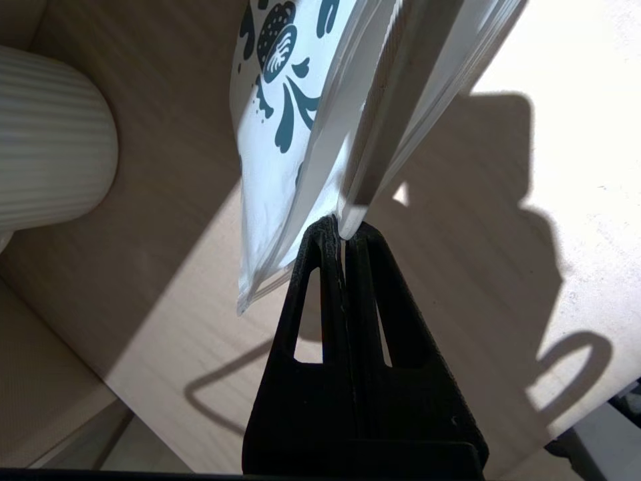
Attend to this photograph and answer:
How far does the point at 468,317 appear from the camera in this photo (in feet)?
0.675

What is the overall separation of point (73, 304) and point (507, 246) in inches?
10.21

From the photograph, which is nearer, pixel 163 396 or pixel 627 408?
pixel 163 396

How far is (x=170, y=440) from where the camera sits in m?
0.273

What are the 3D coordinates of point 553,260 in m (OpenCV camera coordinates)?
(0.102, 0.009, 0.194)

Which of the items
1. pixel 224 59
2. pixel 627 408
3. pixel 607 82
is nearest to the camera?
pixel 607 82

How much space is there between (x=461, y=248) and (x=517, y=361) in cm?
5.9

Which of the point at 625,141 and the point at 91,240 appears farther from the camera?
the point at 91,240

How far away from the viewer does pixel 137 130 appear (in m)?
0.234

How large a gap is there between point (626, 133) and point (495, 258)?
0.234 ft

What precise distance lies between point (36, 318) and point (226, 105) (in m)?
0.201

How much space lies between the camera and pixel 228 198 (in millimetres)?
226

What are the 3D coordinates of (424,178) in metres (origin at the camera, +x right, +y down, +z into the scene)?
(0.048, -0.028, 0.200)

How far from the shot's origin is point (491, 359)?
0.207 metres

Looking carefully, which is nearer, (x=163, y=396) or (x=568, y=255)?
(x=568, y=255)

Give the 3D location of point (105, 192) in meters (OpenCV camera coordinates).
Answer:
(-0.124, -0.028, 0.245)

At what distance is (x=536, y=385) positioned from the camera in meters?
0.203

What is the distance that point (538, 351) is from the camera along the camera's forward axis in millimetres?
201

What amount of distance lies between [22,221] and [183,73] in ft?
0.359

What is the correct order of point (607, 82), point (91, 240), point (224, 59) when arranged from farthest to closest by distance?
point (91, 240), point (224, 59), point (607, 82)

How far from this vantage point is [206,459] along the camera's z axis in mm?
267

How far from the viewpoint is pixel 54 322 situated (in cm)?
28.3

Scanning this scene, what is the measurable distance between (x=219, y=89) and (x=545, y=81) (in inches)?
5.84
